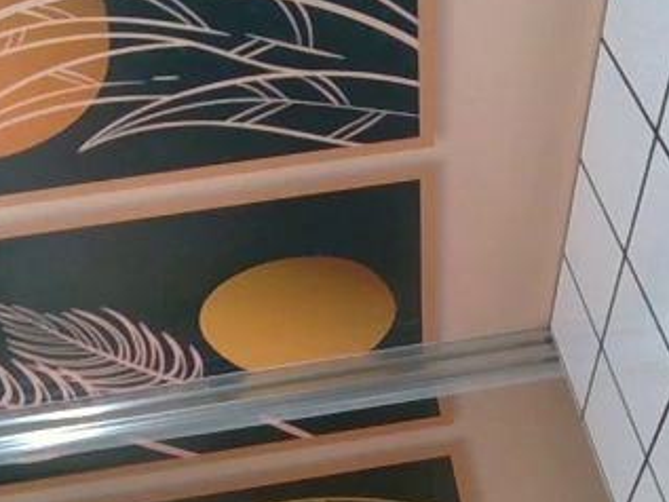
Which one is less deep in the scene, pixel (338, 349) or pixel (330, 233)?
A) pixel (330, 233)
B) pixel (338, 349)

A

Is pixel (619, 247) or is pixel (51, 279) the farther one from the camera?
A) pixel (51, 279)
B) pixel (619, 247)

A

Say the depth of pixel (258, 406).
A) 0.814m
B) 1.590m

A

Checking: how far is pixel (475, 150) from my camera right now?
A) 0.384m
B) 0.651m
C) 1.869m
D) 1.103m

B

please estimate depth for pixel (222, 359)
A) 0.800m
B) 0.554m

A

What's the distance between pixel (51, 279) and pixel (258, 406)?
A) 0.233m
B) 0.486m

A

